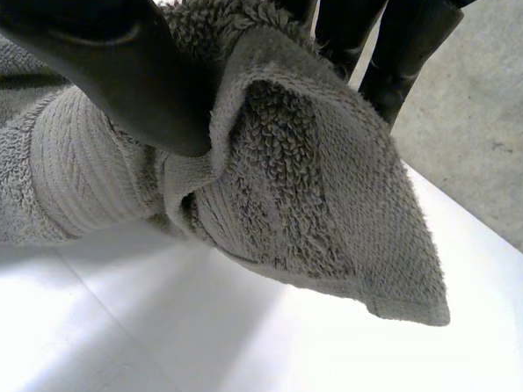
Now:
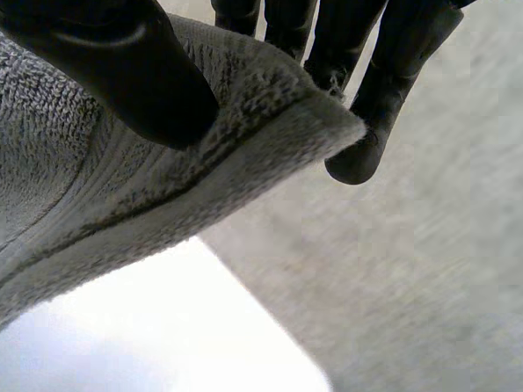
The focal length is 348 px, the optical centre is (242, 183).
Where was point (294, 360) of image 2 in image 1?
[519, 264]
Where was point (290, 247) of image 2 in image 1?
[501, 117]
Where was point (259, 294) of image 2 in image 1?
[451, 188]
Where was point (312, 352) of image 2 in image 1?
out of view
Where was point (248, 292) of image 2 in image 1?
[435, 186]
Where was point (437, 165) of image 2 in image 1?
out of view
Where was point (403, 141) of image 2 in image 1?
out of view
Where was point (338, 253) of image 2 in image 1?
out of view
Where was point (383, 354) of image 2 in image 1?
out of view
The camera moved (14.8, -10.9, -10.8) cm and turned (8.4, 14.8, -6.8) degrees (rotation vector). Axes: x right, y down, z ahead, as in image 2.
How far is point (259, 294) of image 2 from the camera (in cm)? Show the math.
Same point in image 1: (451, 188)
Lens distortion: small
Corrected for the turn = (451, 188) rotated by (-8.4, -14.8, 6.8) degrees = (341, 254)
Disparity in x = 341 - 259 = 82 px
Pixels from centre = 341 - 242 = 99 px
Depth = (focal length * move right - pixels from centre * move ahead) / disparity = (348 * 14.8 - 99 * (-10.8)) / 82 = (5150.4 - (-1069.2)) / 82 = 6219.6 / 82 = 75.8 cm
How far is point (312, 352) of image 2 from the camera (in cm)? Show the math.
Same point in image 1: out of view, so can't triangulate
Estimated depth: about 72.5 cm
